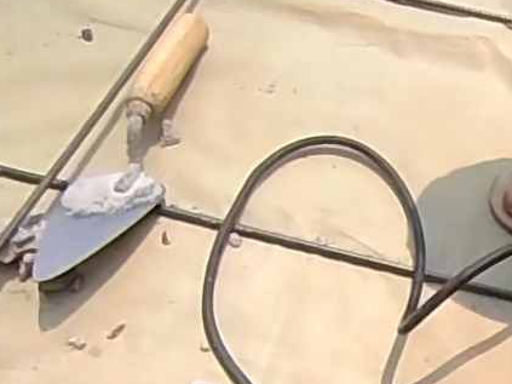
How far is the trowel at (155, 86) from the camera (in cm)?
57.5
